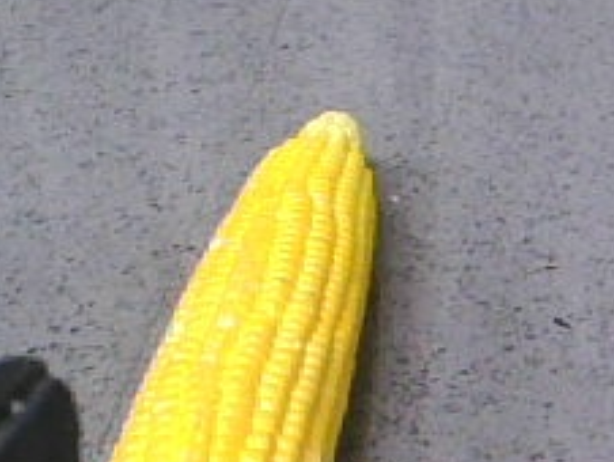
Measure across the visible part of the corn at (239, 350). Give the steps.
True size ~ 4.8 cm
Edges: (173, 324), (347, 393)
Size in the image = sqrt((347 - 173)**2 + (393 - 324)**2) = 187 px
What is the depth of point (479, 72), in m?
0.53
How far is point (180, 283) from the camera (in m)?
0.42
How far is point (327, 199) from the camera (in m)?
0.39
